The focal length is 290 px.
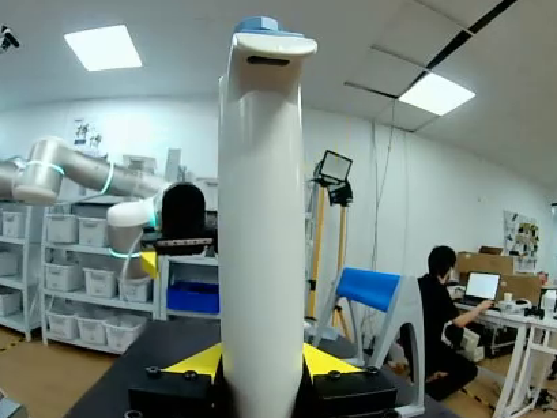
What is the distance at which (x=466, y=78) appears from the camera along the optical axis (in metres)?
1.971

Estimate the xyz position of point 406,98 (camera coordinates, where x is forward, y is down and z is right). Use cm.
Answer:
(254.0, -113.2, 127.8)

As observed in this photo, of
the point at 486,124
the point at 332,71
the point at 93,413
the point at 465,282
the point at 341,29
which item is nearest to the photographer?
the point at 93,413

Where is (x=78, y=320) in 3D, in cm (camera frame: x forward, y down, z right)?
(185.4, 89.4, -168.7)

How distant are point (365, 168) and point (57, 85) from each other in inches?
139.94

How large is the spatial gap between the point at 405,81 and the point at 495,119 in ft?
4.239

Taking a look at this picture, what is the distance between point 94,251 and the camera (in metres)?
1.991

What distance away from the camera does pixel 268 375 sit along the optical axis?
7.8cm

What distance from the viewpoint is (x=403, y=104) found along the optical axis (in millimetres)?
2686

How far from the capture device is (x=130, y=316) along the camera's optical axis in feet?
7.313

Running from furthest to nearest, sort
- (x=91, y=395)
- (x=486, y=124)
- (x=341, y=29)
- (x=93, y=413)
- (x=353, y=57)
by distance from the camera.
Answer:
(x=486, y=124)
(x=353, y=57)
(x=341, y=29)
(x=91, y=395)
(x=93, y=413)

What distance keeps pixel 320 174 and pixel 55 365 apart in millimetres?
2602

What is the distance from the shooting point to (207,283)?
8.488 ft

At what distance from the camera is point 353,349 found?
2.637 feet

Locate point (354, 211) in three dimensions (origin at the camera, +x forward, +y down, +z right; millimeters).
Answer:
(2953, 18, 799)

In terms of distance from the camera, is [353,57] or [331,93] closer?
[353,57]

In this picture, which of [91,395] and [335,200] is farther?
[335,200]

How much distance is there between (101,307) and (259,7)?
2.875m

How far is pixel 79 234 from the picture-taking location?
6.600ft

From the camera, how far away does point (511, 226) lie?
3.399m

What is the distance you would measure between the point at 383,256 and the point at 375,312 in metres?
0.609

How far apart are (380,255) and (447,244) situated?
103.4 centimetres
